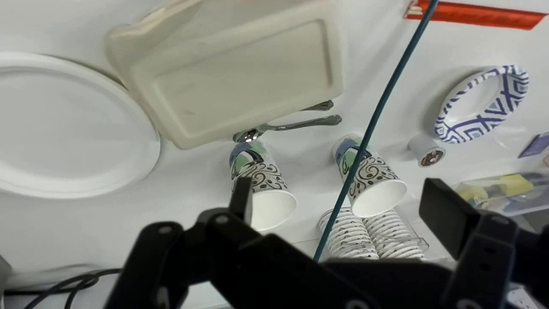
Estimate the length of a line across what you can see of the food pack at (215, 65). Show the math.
True size ≈ 20.1 cm
Opposite edges: (127, 89), (338, 32)
Apparent size = sqrt((338 - 127)^2 + (89 - 32)^2) = 219 px
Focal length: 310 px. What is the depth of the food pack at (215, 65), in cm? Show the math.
Depth = focal length * true size / apparent size = 310 * 20.1 / 219 = 28.5 cm
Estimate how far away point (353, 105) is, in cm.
46.5
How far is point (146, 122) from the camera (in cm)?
37.6
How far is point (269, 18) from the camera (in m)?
0.266
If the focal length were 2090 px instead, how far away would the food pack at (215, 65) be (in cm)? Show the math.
Depth = focal length * true size / apparent size = 2090 * 20.1 / 219 = 191.8 cm
